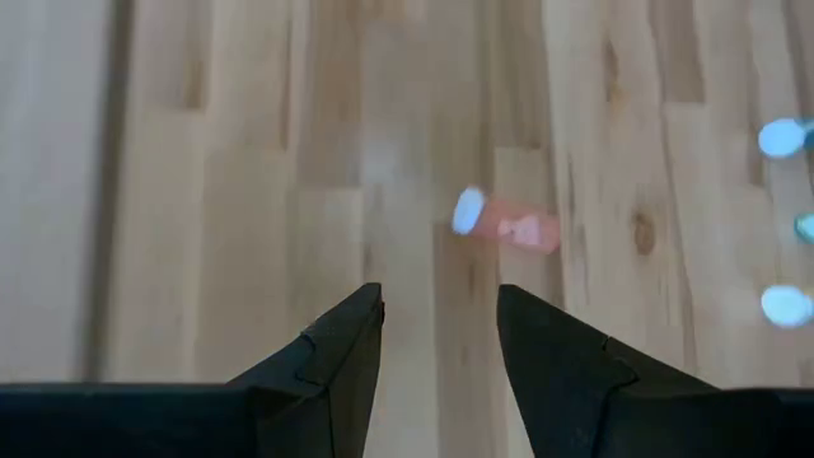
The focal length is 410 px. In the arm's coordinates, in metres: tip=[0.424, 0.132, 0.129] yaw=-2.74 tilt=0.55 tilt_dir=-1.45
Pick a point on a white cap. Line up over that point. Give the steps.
White cap: at (473, 199)
Going straight down, the gripper lands at: (388, 306)
Gap right in the image ≈ 0.047 m
Gap up in the image ≈ 0.062 m
Image right, in the arm's axes = (cos(yaw), sin(yaw)) = (cos(-2.74), sin(-2.74)) = (-0.920, -0.391)
Image up, in the arm's axes = (-sin(yaw), cos(yaw)) = (0.391, -0.920)
Move = gap right · image right + gap up · image up = 0.047 · (-0.920, -0.391) + 0.062 · (0.391, -0.920) = (-0.019, -0.075) m
New position = tip + move = (0.424, 0.132) + (-0.019, -0.075) = (0.405, 0.057) m
Distance to move = √((-0.019)² + (-0.075)²) = 0.077 m
Already lined up (within 0.02 m)? 0.077 ≥ 0.02, so no
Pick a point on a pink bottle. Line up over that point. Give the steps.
Pink bottle: at (506, 222)
Going straight down, the gripper lands at: (388, 306)
Gap right in the image ≈ 0.076 m
Gap up in the image ≈ 0.054 m
Image right, in the arm's axes = (cos(yaw), sin(yaw)) = (cos(-2.74), sin(-2.74)) = (-0.920, -0.391)
Image up, in the arm's axes = (-sin(yaw), cos(yaw)) = (0.391, -0.920)
Move = gap right · image right + gap up · image up = 0.076 · (-0.920, -0.391) + 0.054 · (0.391, -0.920) = (-0.049, -0.079) m
New position = tip + move = (0.424, 0.132) + (-0.049, -0.079) = (0.375, 0.053) m
Distance to move = √((-0.049)² + (-0.079)²) = 0.093 m
Already lined up (within 0.02 m)? 0.093 ≥ 0.02, so no
